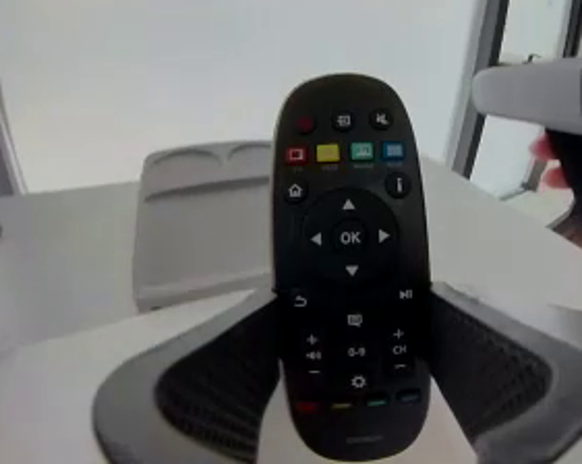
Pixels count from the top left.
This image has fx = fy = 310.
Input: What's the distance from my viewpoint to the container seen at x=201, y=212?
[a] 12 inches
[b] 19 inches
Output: a
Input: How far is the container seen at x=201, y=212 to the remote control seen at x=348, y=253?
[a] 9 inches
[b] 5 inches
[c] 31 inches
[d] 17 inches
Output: a
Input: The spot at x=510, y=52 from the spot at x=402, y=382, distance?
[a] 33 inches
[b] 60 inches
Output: b
